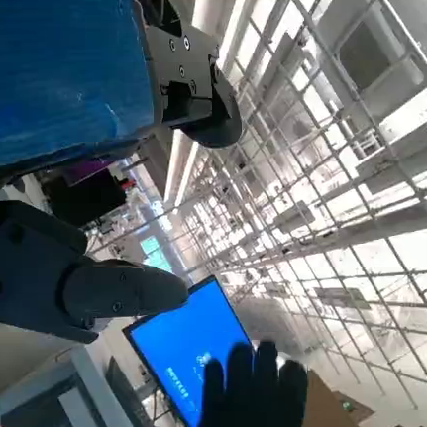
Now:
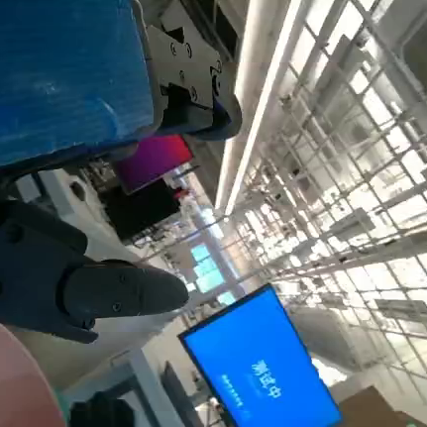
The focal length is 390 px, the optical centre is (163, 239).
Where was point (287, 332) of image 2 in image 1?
[231, 322]
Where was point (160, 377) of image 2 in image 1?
[104, 374]
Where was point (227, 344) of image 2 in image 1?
[172, 336]
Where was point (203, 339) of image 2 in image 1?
[148, 332]
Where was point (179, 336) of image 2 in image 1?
[124, 330]
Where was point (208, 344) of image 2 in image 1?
[154, 337]
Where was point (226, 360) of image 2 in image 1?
[172, 353]
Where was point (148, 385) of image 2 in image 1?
[91, 382]
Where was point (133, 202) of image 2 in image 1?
[77, 194]
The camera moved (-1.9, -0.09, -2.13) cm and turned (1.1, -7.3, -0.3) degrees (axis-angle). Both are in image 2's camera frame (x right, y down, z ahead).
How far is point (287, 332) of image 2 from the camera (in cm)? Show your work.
Same point in image 1: (231, 322)
Lens distortion: small
Corrected for the turn = (231, 322) rotated by (-1.1, 7.3, 0.3) degrees = (284, 333)
Parallax in x = 284 - 287 = -3 px, too small to triangulate
Depth ~ 119.8 cm
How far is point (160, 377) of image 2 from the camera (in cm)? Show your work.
Same point in image 1: (104, 374)
Lens distortion: small
Corrected for the turn = (104, 374) rotated by (-1.1, 7.3, 0.3) degrees = (153, 381)
Parallax in x = 153 - 160 = -7 px, too small to triangulate
Depth ~ 108.4 cm
